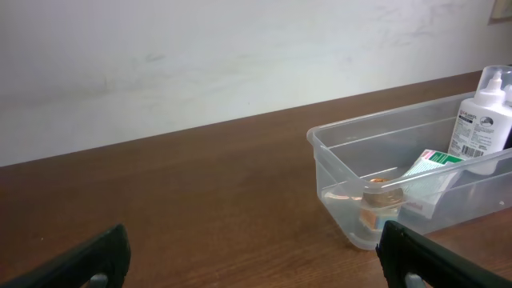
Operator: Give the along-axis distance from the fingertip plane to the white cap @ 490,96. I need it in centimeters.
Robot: around 24.7 cm
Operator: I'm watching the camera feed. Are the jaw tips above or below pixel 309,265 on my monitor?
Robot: above
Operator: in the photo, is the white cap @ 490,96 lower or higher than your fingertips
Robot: higher
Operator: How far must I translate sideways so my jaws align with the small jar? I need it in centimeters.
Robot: 11.6 cm right
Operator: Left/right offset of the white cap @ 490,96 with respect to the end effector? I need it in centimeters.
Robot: 29.4 cm right
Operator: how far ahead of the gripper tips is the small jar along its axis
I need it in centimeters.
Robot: around 12.0 cm
